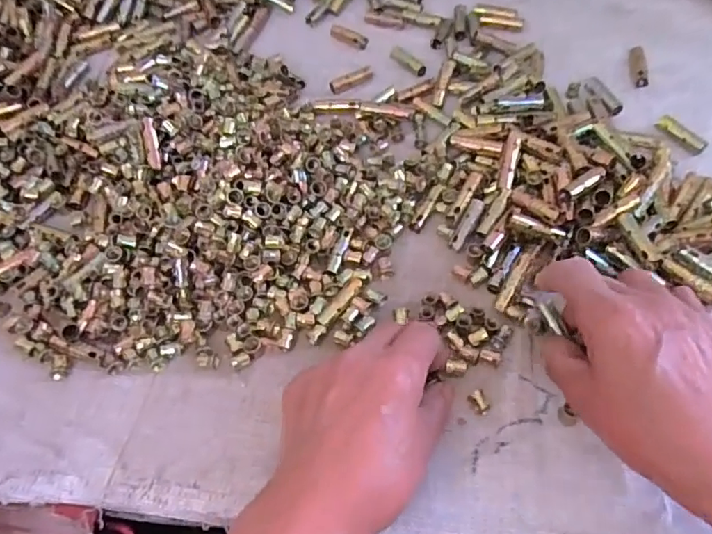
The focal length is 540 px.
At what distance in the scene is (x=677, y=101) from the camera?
0.437m

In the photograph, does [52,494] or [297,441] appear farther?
[52,494]

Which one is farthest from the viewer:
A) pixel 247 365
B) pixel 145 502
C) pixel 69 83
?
pixel 69 83

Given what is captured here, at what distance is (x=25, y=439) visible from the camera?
1.112 feet

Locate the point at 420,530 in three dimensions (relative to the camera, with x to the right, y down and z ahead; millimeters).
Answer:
(35, 142, 289)

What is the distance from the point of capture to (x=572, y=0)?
0.526 meters

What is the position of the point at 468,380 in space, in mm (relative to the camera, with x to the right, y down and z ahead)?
(71, 71, 336)

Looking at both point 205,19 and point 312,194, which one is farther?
point 205,19

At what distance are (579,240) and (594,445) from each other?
0.135 metres

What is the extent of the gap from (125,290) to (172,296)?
3.4 cm

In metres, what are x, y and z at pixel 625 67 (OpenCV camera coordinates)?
(0.238, -0.176, 0.467)

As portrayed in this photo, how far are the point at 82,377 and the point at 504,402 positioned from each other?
270 millimetres

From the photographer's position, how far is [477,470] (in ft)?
0.989

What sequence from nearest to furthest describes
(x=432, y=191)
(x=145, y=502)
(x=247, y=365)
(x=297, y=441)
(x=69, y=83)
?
(x=297, y=441)
(x=145, y=502)
(x=247, y=365)
(x=432, y=191)
(x=69, y=83)

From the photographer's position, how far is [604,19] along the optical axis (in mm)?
503

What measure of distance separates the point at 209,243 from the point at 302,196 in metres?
0.076

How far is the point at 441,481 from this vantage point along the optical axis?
11.88 inches

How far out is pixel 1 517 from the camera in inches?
12.75

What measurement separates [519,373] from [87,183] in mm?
365

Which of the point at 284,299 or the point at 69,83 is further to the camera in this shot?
the point at 69,83

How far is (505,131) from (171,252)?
0.262 m

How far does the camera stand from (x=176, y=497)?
0.313 m

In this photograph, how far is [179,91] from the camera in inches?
18.10
